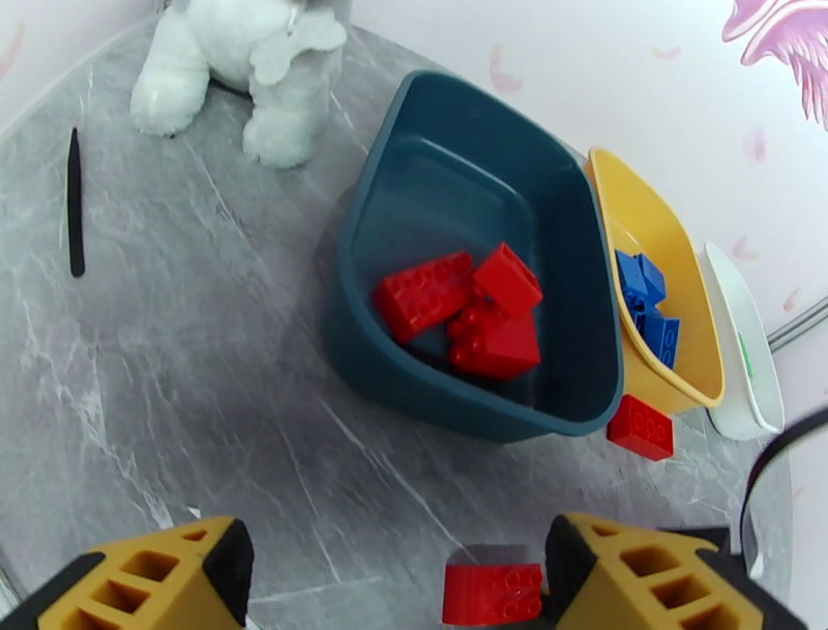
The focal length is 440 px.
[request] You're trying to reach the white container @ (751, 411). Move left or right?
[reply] Right.
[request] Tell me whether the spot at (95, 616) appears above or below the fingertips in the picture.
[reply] Below.
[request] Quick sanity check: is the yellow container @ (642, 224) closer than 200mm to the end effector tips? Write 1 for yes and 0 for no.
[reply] 0
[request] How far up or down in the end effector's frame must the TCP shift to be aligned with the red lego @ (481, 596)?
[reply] Down 0.107m.
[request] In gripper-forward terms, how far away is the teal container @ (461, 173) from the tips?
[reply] 0.289m.
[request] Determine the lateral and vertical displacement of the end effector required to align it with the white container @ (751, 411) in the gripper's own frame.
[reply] Right 0.351m, then down 0.138m.
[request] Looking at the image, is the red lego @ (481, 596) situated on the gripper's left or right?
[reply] Right.
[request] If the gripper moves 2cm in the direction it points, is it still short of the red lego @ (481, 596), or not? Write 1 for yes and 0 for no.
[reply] 1
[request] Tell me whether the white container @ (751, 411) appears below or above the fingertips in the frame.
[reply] Above.
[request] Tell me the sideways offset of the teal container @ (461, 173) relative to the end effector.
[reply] Right 0.046m.
